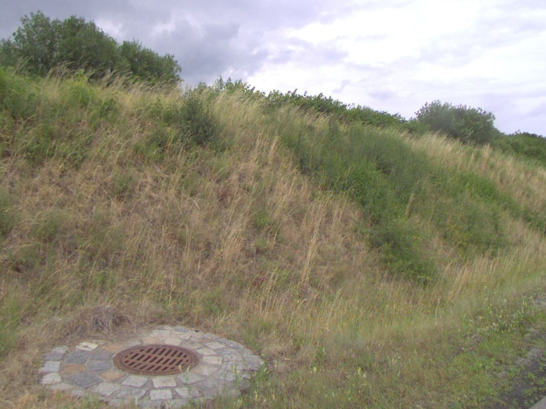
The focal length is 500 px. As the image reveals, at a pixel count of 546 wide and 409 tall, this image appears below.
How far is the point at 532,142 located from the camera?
58.4m

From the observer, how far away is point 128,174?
8.29 m

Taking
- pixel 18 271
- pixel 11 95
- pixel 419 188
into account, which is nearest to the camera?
pixel 18 271

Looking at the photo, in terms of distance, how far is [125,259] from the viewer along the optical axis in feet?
21.5

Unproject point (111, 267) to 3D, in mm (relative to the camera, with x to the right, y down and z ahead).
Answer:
(-2084, 782, 6336)

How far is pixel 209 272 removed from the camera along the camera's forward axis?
7261mm

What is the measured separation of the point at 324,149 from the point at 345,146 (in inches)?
49.5

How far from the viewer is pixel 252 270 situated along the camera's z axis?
799 cm

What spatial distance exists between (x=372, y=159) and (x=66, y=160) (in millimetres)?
9716

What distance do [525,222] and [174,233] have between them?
50.9 feet

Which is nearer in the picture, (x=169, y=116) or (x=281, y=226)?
(x=281, y=226)

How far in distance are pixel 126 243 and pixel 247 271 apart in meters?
1.95

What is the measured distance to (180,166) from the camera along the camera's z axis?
925 cm

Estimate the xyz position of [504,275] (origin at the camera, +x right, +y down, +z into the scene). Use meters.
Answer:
(5.21, 1.53, 11.69)

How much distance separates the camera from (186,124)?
1063 cm

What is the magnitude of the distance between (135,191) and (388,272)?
5.18 meters

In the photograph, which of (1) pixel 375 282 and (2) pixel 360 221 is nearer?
(1) pixel 375 282

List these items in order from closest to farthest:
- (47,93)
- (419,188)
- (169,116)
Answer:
1. (47,93)
2. (169,116)
3. (419,188)

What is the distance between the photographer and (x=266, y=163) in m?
11.7

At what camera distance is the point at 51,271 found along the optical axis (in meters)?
5.75

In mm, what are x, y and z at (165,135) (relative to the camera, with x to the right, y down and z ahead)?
(-2155, -1332, 9826)

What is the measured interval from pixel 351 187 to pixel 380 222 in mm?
1228

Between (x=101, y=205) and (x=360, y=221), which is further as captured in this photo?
(x=360, y=221)
